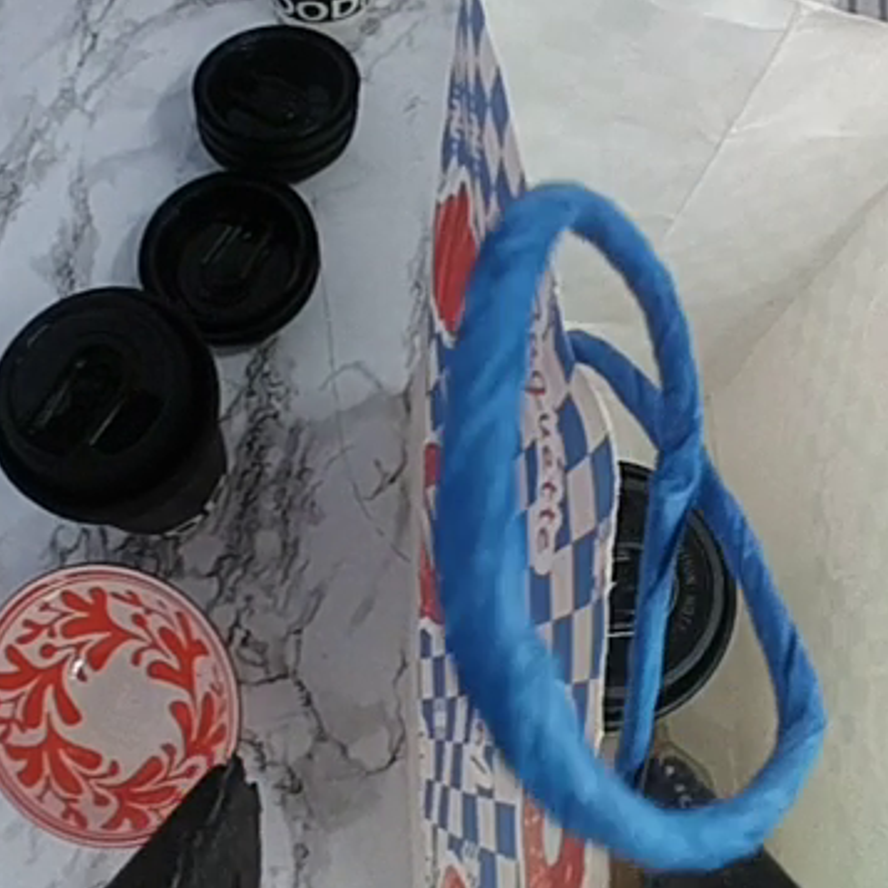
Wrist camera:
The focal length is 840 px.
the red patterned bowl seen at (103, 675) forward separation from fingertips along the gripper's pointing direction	186 millimetres
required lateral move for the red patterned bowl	left
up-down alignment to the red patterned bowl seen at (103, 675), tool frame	176 millimetres down
